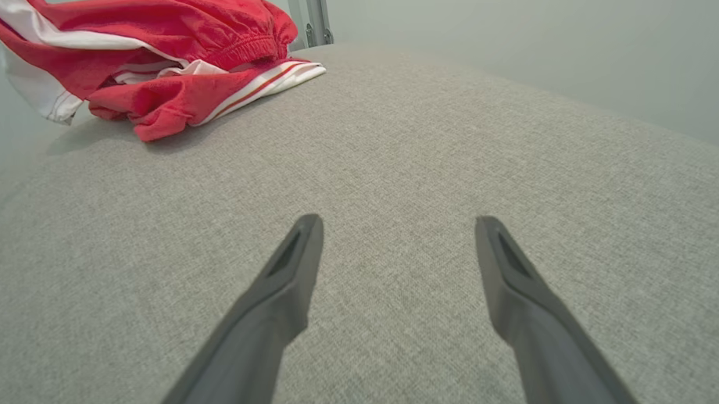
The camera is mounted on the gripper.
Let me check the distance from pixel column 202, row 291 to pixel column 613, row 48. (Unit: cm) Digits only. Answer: 59.3
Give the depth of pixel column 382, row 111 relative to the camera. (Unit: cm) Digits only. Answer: 30.9
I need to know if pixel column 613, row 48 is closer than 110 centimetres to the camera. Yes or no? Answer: yes
